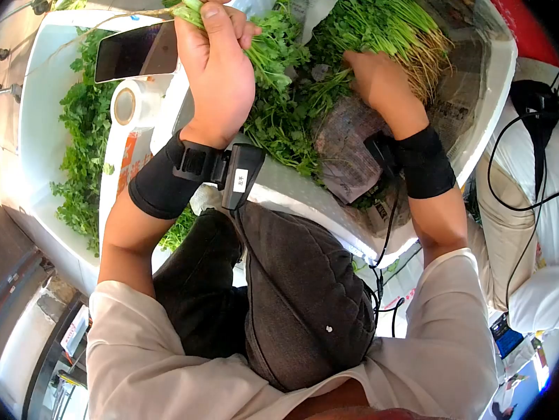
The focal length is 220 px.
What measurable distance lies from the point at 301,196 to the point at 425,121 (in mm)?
207

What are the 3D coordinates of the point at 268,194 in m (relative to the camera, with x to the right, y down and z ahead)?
(-0.014, -0.020, 0.276)

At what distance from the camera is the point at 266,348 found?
0.536 feet

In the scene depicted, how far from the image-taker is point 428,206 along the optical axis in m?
0.239

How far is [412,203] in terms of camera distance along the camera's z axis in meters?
0.266

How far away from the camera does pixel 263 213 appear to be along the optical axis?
0.878ft

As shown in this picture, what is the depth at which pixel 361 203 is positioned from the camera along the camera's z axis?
0.436 metres

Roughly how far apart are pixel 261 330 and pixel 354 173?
0.318 metres

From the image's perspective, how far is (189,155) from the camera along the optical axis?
0.604 feet

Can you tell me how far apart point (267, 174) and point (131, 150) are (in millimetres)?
225

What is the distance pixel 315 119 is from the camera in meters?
0.382

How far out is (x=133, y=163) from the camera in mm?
303

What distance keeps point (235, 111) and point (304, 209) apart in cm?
16.2

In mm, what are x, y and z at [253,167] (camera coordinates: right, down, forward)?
(-26, -42, 208)

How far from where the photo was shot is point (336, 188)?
0.403 metres

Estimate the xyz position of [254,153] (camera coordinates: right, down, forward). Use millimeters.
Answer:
(-24, -55, 205)
